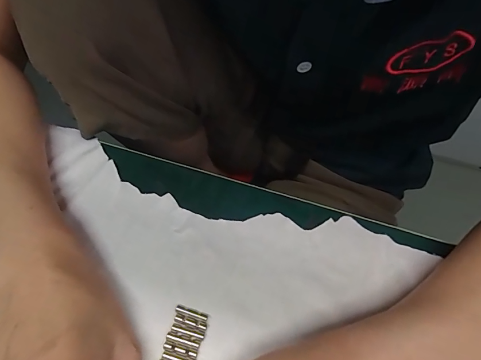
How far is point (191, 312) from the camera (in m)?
0.194
